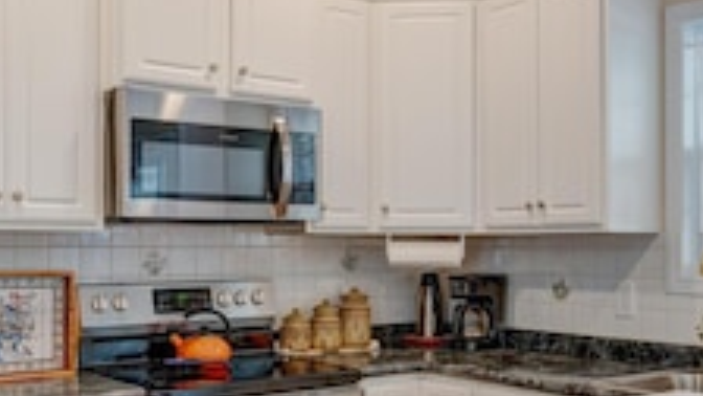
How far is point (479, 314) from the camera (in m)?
4.070
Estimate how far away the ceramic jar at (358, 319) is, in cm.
386.5
